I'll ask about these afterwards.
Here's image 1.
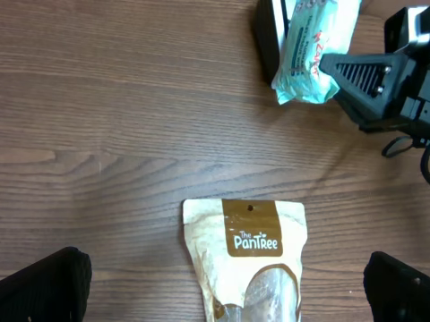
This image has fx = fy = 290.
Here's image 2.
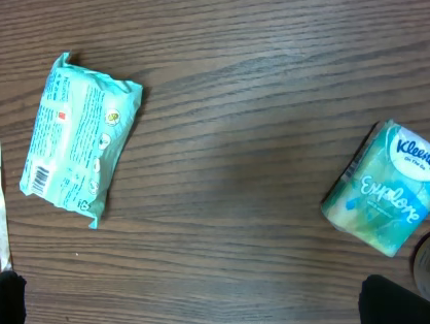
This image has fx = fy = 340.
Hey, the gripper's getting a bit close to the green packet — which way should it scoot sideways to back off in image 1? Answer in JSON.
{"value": "left"}
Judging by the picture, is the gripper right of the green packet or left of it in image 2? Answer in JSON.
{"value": "right"}
